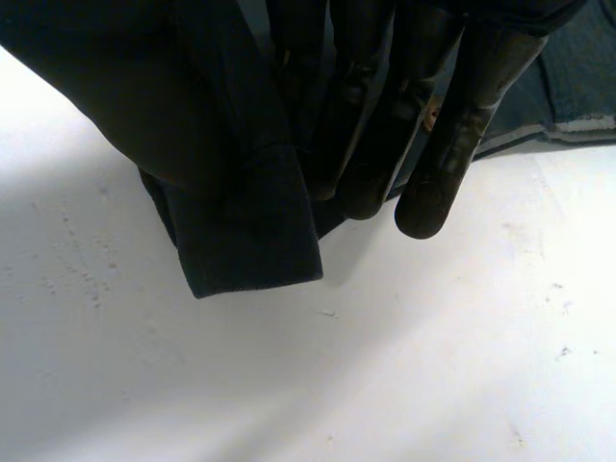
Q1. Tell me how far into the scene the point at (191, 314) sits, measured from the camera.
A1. 5 in

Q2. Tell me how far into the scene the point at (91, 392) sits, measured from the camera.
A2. 5 in

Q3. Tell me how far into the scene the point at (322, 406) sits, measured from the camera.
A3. 6 in

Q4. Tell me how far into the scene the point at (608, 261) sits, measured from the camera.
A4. 9 in

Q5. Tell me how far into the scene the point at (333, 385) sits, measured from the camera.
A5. 6 in

